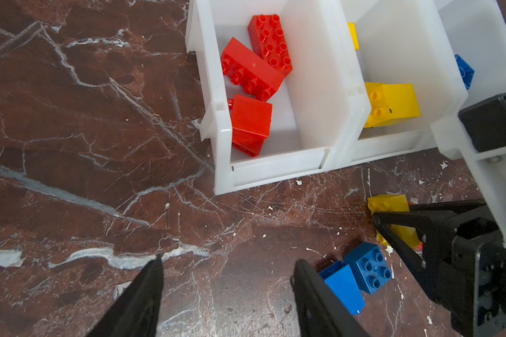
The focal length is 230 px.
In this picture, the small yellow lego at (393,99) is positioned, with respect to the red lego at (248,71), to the right.
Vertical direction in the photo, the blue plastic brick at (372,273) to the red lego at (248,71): up.
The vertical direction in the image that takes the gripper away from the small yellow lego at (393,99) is down.
